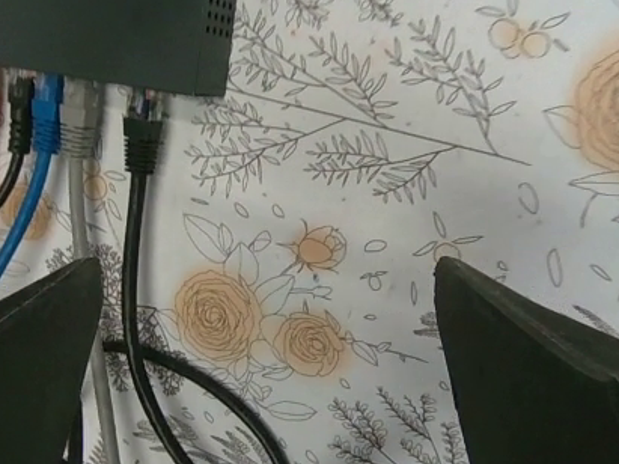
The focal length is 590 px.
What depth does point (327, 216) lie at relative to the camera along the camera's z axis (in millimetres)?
224

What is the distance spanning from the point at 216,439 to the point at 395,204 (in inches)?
5.15

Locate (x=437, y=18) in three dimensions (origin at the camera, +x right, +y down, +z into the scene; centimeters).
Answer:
(4.3, -7.2, 19.8)

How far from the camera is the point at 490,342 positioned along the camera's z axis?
0.113m

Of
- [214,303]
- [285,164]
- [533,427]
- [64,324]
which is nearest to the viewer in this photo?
[533,427]

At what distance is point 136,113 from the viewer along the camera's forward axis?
222mm

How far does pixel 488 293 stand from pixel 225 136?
5.48 inches

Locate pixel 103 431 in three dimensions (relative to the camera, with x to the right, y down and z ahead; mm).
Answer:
(-91, 87, 259)

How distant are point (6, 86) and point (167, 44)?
10.4 cm

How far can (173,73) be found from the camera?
204 mm

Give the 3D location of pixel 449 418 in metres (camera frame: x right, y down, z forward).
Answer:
(0.051, 0.068, 0.225)

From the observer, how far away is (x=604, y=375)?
0.081 metres

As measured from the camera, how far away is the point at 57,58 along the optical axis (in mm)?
217

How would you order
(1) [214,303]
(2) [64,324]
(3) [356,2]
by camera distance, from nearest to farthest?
1. (2) [64,324]
2. (3) [356,2]
3. (1) [214,303]

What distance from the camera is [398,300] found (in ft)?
0.728

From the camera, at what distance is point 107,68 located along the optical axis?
0.693 feet

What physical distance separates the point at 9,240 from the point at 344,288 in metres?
0.145

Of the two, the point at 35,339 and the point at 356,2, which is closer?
the point at 35,339

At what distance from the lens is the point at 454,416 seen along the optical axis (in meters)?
0.224

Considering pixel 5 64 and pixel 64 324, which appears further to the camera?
pixel 5 64

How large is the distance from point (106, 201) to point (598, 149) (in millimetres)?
192
